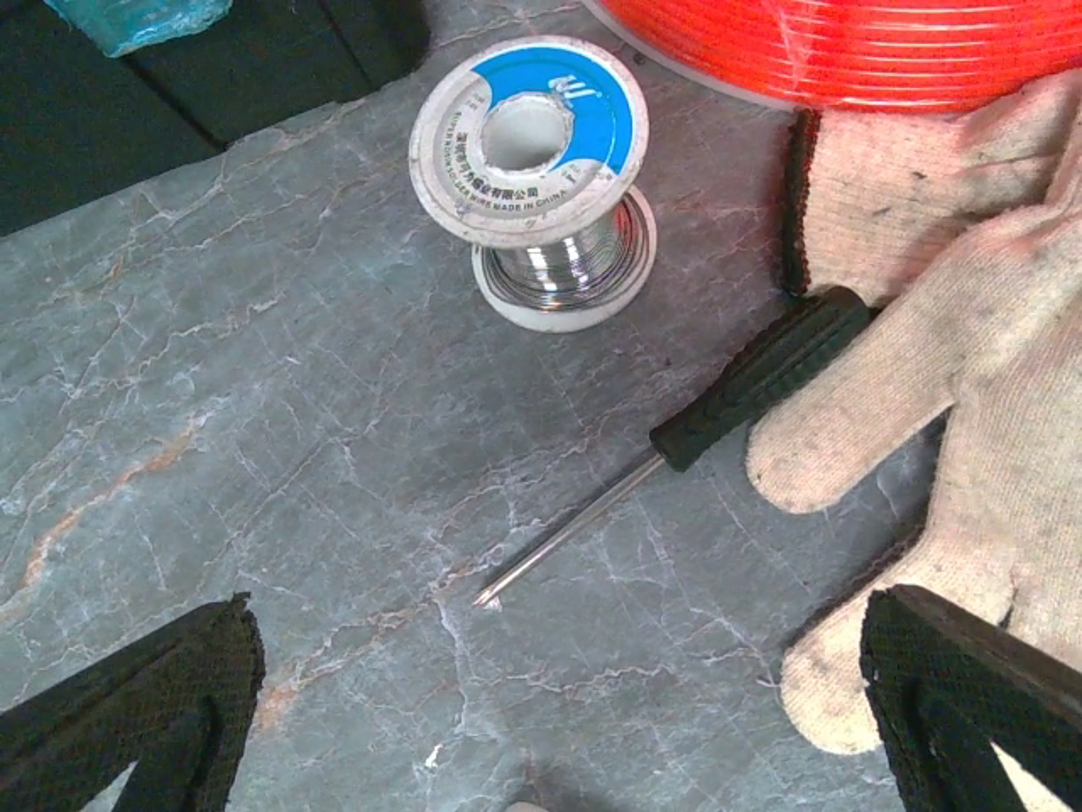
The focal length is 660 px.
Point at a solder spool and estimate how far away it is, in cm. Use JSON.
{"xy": [536, 170], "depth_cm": 16.9}
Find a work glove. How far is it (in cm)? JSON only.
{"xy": [964, 322], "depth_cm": 17.7}
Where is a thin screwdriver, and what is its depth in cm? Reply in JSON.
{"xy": [751, 381], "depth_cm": 18.9}
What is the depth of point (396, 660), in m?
0.203
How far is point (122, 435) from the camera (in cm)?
24.6
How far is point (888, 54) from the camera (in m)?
0.190
